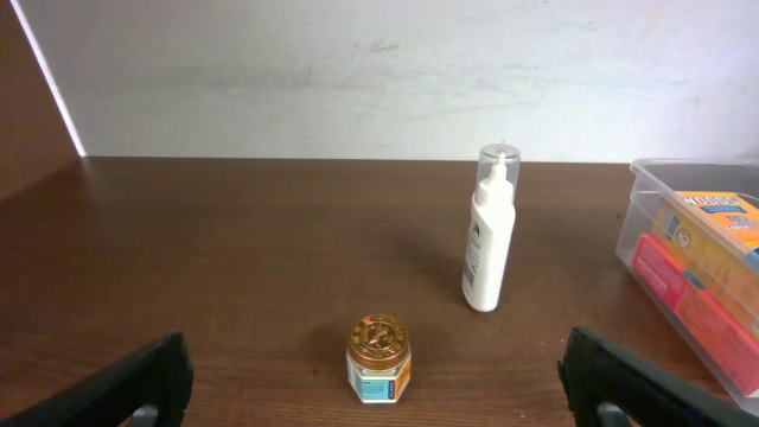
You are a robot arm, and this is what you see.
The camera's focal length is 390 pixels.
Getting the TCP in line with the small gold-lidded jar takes 0 centimeters to the left and 12 centimeters down.
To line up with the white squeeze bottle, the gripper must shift right.
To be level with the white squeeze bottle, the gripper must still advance 20 centimeters.
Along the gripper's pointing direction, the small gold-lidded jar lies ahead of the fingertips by 11 centimeters.
